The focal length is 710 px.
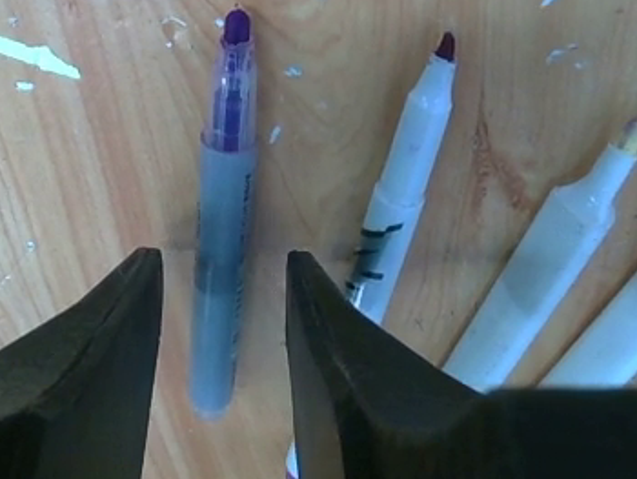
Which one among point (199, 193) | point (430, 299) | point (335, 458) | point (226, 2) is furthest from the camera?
point (430, 299)

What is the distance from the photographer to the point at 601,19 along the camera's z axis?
0.396 feet

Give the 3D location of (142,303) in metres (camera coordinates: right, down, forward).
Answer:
(-0.031, 0.011, 0.126)

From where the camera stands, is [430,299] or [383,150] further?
[430,299]

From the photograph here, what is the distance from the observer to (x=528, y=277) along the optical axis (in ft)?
0.49

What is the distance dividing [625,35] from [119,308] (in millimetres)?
96

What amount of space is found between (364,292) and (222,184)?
3.8cm

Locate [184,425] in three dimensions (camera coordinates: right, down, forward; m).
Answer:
(-0.037, 0.051, 0.198)

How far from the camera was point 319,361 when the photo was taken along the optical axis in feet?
0.30

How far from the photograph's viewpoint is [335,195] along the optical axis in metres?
0.15

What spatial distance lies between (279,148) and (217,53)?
25mm

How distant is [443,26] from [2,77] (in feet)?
0.28

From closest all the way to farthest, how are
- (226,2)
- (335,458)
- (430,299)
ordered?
(335,458) < (226,2) < (430,299)

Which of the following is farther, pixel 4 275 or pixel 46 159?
pixel 4 275

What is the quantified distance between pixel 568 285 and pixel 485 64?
4.9cm

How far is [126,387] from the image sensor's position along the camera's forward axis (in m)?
0.11

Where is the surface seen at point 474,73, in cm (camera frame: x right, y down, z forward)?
(2.8, -3.0, 12.8)

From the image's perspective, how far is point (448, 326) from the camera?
0.17m

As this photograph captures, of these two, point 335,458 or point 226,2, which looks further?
point 226,2

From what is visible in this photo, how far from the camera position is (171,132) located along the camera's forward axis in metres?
0.14

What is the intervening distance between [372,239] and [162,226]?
0.05 metres

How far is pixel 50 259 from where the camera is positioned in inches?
6.34

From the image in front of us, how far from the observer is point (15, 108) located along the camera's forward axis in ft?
0.45
